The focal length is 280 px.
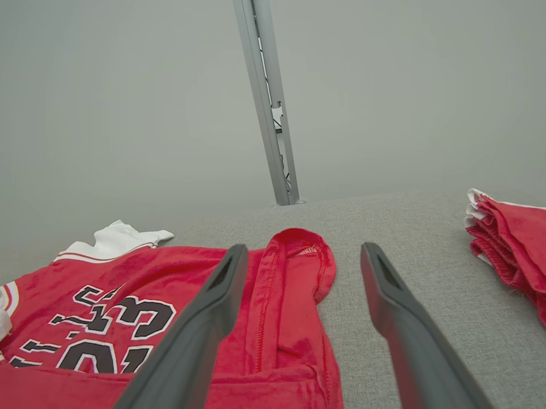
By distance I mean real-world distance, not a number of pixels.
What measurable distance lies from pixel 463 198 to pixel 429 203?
5.3cm

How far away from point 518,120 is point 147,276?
840mm

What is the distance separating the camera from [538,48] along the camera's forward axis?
56.2 cm

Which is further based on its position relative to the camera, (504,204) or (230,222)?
(230,222)

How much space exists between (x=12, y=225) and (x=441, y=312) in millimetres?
1203

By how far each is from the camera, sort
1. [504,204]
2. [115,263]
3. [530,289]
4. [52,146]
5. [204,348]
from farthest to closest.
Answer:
[52,146], [115,263], [504,204], [530,289], [204,348]

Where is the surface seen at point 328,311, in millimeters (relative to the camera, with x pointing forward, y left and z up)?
(239, -49, -94)

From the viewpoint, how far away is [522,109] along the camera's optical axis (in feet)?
2.025

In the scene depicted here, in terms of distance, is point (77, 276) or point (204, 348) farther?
point (77, 276)

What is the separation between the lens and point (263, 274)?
0.273 meters

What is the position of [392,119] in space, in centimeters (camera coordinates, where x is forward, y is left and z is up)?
(67.5, -29.0, 20.7)

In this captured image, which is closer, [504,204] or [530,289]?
[530,289]

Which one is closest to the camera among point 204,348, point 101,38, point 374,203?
point 204,348

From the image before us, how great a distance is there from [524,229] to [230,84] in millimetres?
636

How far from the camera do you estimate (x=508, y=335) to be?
7.30 inches

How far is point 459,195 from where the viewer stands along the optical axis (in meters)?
0.404

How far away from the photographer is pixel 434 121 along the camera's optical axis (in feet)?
2.170

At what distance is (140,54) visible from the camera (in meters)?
0.682

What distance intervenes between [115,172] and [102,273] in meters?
0.550

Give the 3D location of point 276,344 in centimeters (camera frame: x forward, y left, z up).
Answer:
(20.4, -0.2, -10.5)

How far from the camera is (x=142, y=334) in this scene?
0.804 feet

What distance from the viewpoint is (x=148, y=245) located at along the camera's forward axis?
414 millimetres

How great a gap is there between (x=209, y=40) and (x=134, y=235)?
0.464 meters
